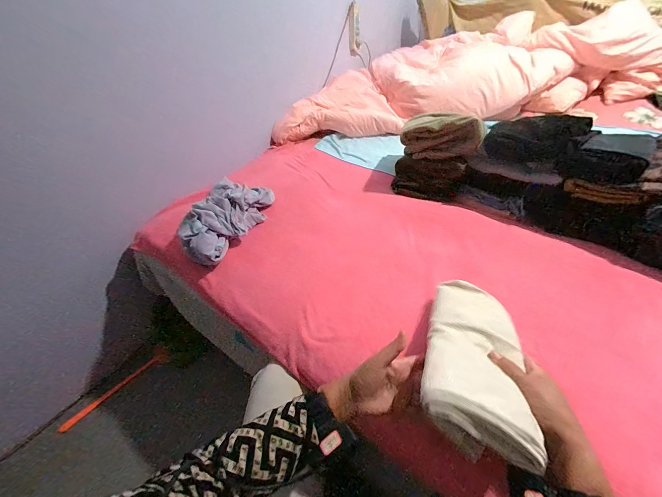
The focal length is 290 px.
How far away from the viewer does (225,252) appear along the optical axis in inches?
30.05

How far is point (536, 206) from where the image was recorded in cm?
77.3

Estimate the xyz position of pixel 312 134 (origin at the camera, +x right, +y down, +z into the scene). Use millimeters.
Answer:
(-83, -514, 1327)

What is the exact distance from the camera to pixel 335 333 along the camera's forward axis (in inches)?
23.13

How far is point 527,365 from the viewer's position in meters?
0.437

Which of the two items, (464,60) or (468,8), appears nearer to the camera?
(464,60)

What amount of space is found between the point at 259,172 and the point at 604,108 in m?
1.517

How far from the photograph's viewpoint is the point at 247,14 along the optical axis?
1210 millimetres

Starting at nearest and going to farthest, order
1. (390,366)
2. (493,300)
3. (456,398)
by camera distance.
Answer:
(456,398) → (390,366) → (493,300)

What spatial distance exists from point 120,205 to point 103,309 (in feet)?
1.134

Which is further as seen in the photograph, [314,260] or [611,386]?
[314,260]

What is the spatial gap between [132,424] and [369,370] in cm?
109.9

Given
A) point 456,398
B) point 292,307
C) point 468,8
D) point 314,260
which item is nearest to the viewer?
point 456,398

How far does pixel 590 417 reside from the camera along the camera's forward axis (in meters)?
0.433

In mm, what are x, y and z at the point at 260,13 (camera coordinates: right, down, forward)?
(-304, -1008, 1260)

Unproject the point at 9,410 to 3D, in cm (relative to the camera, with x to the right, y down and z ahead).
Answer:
(-97.4, 49.1, 89.0)

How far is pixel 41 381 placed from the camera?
924 mm

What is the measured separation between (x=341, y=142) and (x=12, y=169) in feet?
3.540

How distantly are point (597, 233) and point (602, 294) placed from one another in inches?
6.71

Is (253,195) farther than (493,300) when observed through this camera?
Yes

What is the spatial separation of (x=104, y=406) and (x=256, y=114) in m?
1.391

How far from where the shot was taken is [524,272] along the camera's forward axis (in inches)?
26.56

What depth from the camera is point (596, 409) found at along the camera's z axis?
0.439 meters
